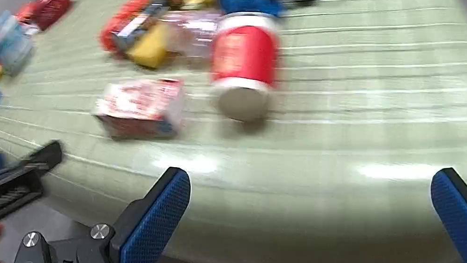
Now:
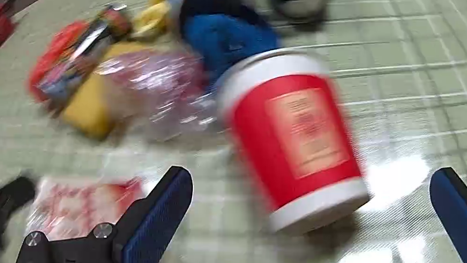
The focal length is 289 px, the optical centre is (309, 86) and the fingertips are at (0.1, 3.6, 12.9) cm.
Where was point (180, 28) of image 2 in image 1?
[220, 0]
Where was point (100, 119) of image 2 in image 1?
[157, 55]
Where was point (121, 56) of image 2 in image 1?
[179, 13]
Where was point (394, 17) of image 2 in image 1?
out of view
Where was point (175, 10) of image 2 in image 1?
out of view
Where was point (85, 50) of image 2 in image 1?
[150, 13]
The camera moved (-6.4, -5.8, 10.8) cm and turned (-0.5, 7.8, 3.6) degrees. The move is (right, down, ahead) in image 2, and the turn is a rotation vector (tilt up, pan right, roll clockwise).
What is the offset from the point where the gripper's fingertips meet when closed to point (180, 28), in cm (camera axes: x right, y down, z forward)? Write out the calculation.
In image 1: (220, 0)
Lens distortion: too large to triangulate
Depth ≈ 22.2 cm
Right of the camera ≈ -10.8 cm
Down from the camera ≈ -4.9 cm
From the fingertips = (right, down, depth) − fingertips = (-10.8, -4.9, 22.2) − (0.1, 3.6, 12.9) = (-10.9, -8.5, 9.3) cm
Would the fingertips close on that exact spot? no
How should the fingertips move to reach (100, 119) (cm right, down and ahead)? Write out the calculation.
In image 1: (157, 55)
Lens distortion: too large to triangulate
Depth ≈ 19.9 cm
Right of the camera ≈ -18.0 cm
Down from the camera ≈ 2.8 cm
From the fingertips = (right, down, depth) − fingertips = (-18.0, 2.8, 19.9) − (0.1, 3.6, 12.9) = (-18.1, -0.8, 7.0) cm
Would the fingertips close on that exact spot? no
